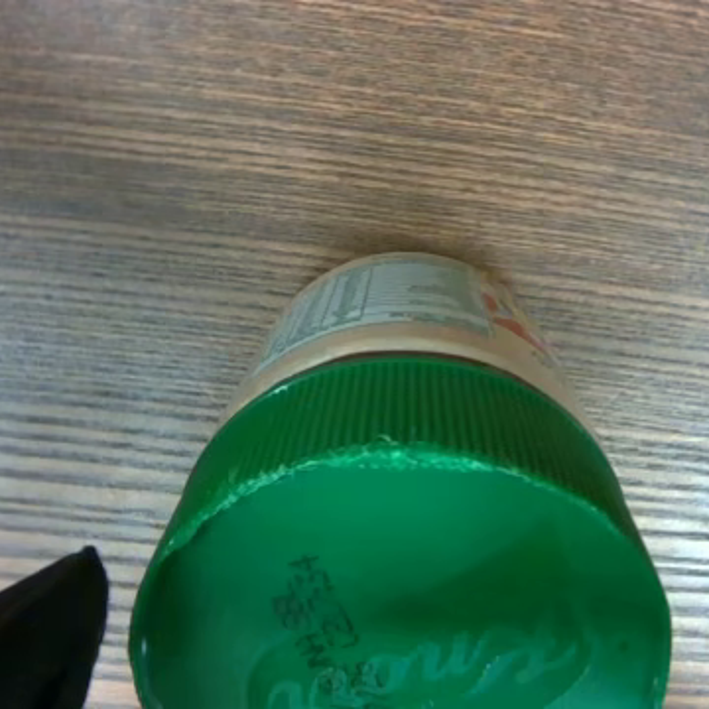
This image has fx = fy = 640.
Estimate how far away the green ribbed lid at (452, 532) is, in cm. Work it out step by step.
Actual span ≈ 5.0 cm
Endpoints: (166, 532), (635, 532)
Span in the image = 635 - 166 = 469 px
Depth = focal length * actual span / span in the image = 640 * 5.0 / 469 = 6.8 cm
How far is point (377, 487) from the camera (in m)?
0.065
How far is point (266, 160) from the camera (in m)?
0.134
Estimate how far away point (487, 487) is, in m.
0.065
